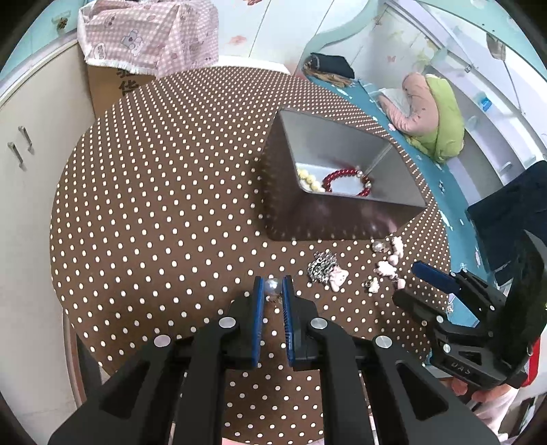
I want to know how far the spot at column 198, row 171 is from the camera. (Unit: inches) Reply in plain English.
The distance from the camera to the spot at column 198, row 171 is 7.5 in.
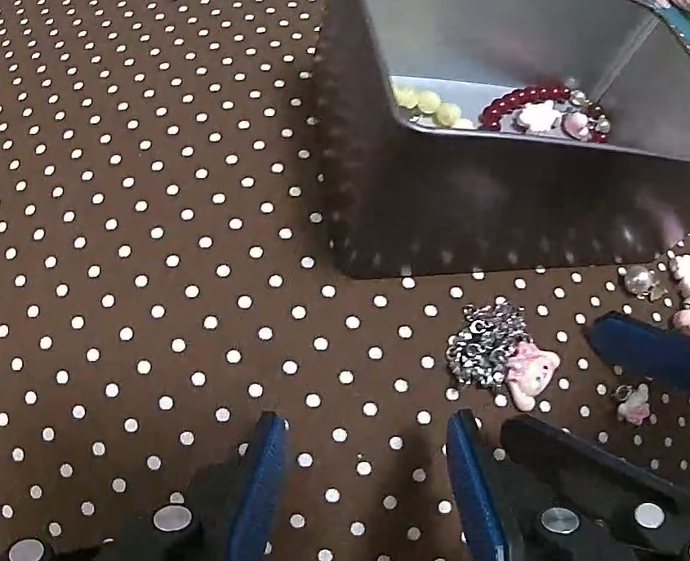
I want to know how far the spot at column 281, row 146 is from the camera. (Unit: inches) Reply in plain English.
The distance from the camera to the spot at column 281, row 146 is 7.0 in.
